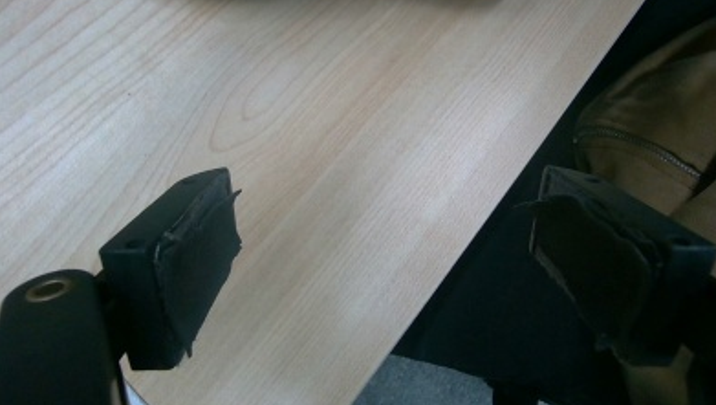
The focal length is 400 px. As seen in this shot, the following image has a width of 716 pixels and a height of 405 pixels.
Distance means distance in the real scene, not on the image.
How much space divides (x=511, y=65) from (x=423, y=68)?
0.055m

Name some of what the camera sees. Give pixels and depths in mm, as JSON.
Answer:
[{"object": "bare table", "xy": [354, 131], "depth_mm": 207}]

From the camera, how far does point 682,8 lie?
347mm

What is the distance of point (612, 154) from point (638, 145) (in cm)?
1.7

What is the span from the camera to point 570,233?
8.8 cm

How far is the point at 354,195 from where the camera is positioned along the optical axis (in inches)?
8.05

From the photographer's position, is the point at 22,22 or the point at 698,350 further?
the point at 22,22

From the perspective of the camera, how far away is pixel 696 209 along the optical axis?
24.4 centimetres

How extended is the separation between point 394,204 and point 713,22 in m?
0.340

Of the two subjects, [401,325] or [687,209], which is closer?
[401,325]

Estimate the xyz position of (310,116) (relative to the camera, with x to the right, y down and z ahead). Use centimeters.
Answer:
(-2.4, -4.4, 20.3)

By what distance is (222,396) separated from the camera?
0.184m

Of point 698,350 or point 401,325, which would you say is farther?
point 401,325

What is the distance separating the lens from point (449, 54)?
22.3 cm

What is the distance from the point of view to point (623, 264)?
0.073 metres

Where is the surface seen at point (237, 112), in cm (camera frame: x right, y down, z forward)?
(-6.0, -4.5, 19.6)

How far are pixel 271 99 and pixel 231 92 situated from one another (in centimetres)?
2.0

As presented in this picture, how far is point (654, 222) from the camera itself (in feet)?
0.241
